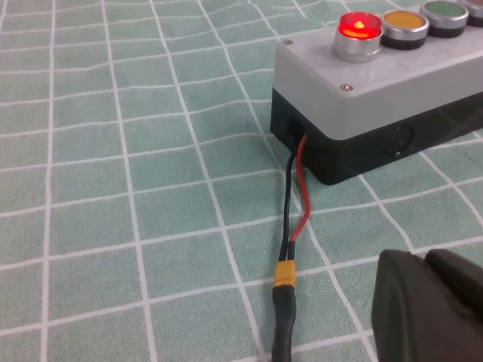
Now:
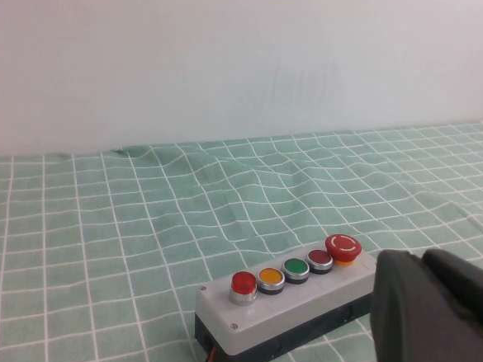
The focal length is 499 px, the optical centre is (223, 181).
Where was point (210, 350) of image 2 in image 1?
[296, 144]
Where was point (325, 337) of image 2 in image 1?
[477, 135]
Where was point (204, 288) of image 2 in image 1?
[290, 42]
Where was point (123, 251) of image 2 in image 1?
[161, 33]
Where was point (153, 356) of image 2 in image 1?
[209, 152]
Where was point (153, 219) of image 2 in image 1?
[202, 0]
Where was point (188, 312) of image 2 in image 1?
[259, 101]
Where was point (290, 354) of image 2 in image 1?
[423, 155]
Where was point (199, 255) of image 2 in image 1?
[271, 34]
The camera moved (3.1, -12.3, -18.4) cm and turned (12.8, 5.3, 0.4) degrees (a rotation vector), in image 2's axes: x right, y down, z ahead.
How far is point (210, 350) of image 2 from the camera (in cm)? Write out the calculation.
In image 1: (296, 144)
Lens distortion: small
Without the rotation = (296, 144) rotated by (-12.8, -5.3, -0.4) degrees = (250, 256)
Disparity in y = 256 − 350 = -94 px
Pixels from centre = 256 − 181 = 75 px
Depth = (focal length × move down − pixels from centre × move ahead) ÷ disparity = (499 × (-12.3) − 75 × (-18.4)) ÷ (-94) = (-6137.7 − (-1380)) ÷ (-94) = -4757.7 ÷ (-94) = 50.6 cm
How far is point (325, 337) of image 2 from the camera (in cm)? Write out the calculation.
In image 1: (477, 135)
Lens distortion: small
Without the rotation = (477, 135) rotated by (-12.8, -5.3, -0.4) degrees = (422, 245)
Disparity in x = 422 − 325 = 97 px
Pixels from centre = 422 − 223 = 199 px
Depth = (focal length × move right − pixels from centre × move ahead) ÷ disparity = (499 × 3.1 − 199 × (-18.4)) ÷ 97 = (1546.9 − (-3661.6)) ÷ 97 = 5208.5 ÷ 97 = 53.7 cm
